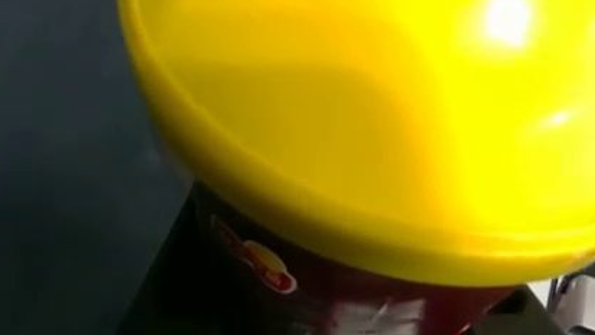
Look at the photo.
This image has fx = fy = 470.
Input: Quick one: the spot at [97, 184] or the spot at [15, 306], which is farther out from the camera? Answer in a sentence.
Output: In this photo, of the spot at [15, 306] and the spot at [97, 184], the more distant one is the spot at [97, 184].
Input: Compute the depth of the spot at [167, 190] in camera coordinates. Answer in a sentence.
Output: Along the camera's viewing axis, the spot at [167, 190] is 259mm out.
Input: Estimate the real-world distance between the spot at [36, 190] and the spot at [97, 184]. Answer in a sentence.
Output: The estimated distance from the spot at [97, 184] to the spot at [36, 190] is 31mm.
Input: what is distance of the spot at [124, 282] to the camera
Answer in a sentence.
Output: The camera's distance to the spot at [124, 282] comes out to 230mm.
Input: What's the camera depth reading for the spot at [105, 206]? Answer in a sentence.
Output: The distance from the camera to the spot at [105, 206] is 248mm.
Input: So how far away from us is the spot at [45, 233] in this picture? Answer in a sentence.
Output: The spot at [45, 233] sits 236mm from the camera.
